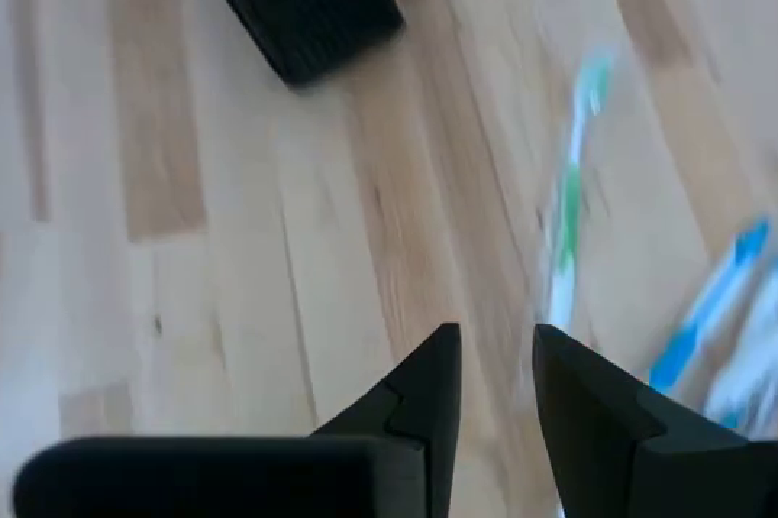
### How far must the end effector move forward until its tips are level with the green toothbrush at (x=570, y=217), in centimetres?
Approx. 15.0 cm.

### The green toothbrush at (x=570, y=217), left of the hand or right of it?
Right, judging by the image.

